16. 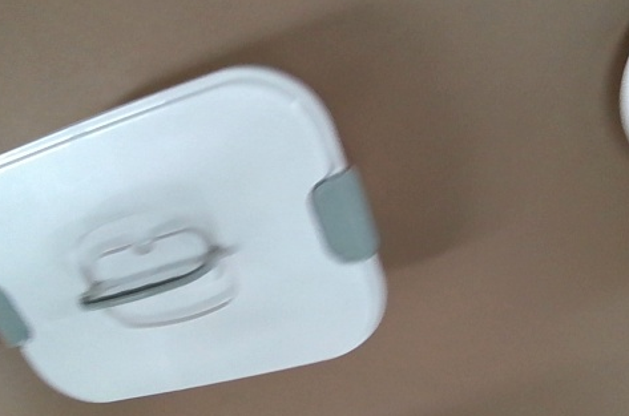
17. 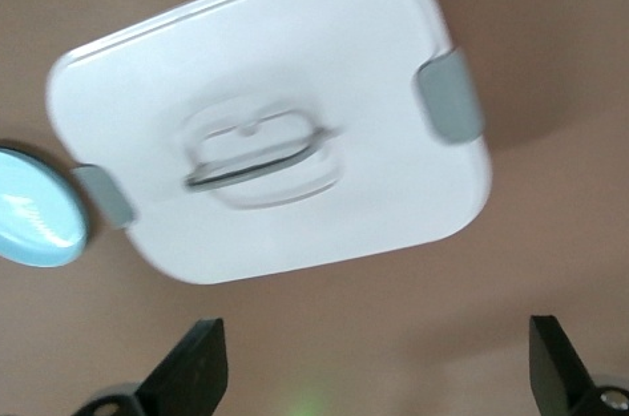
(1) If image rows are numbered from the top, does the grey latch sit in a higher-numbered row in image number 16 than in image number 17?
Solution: Yes
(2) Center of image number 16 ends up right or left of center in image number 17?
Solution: Right
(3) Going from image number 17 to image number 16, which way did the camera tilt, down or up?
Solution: Up
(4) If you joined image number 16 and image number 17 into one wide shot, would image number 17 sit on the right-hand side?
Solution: No
